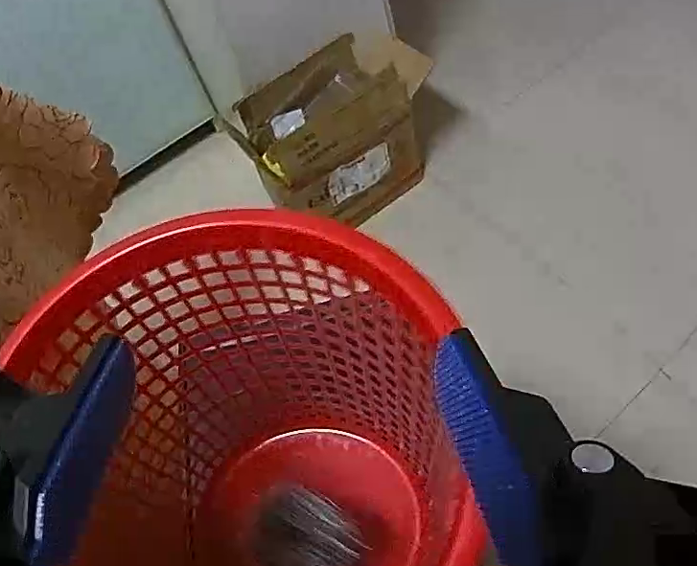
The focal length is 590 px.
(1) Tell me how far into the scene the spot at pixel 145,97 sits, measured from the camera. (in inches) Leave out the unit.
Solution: 45.0
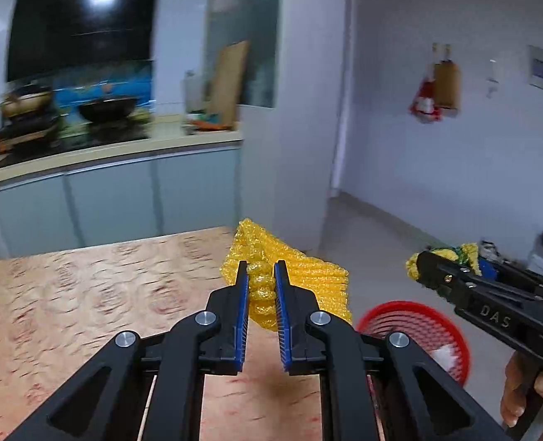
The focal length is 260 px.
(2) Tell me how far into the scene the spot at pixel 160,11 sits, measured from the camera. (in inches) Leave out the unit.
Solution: 39.0
